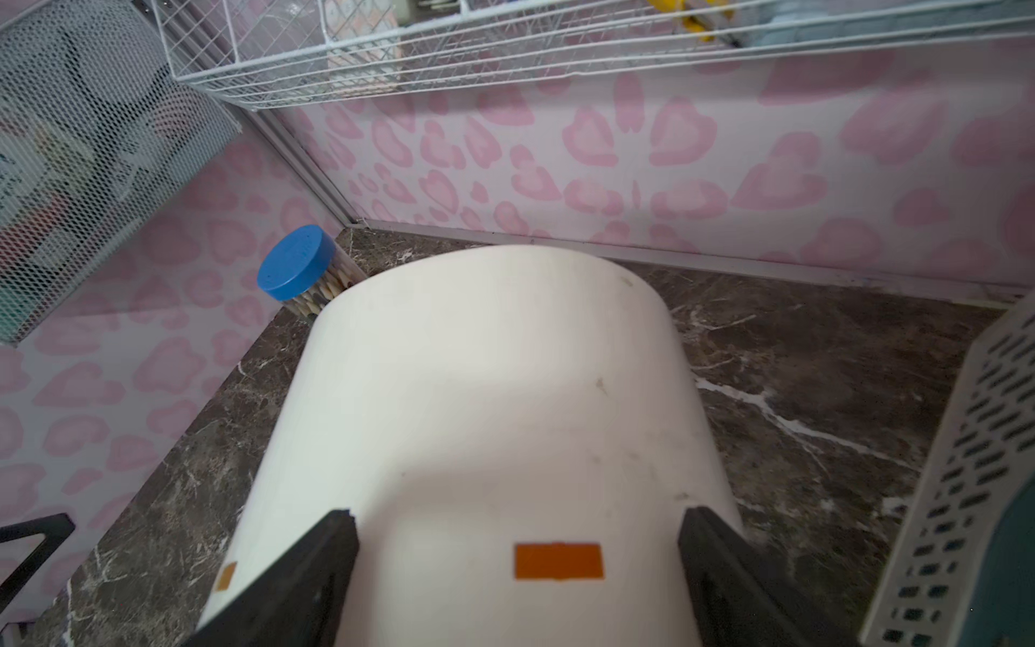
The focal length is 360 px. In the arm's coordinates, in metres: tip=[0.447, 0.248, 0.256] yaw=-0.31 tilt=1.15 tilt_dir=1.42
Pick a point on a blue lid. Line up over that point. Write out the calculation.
Blue lid: at (296, 261)
Spot straight below the gripper: (515, 531)
Offset right in the image ≈ -0.202 m
Offset up in the image ≈ 0.201 m
Image right, in the arm's axes = (cos(yaw), sin(yaw)) = (cos(-0.31), sin(-0.31)) = (0.952, -0.305)
Image up, in the arm's axes = (-sin(yaw), cos(yaw)) = (0.305, 0.952)
Move = offset right × image right + offset up × image up = -0.202 × (0.952, -0.305) + 0.201 × (0.305, 0.952) = (-0.131, 0.253) m
Target = tip + move = (0.447, 0.248) + (-0.131, 0.253) = (0.316, 0.501) m
Distance to move = √((-0.131)² + 0.253²) = 0.285 m
Already lined up (within 0.02 m)? 0.285 ≥ 0.02, so no
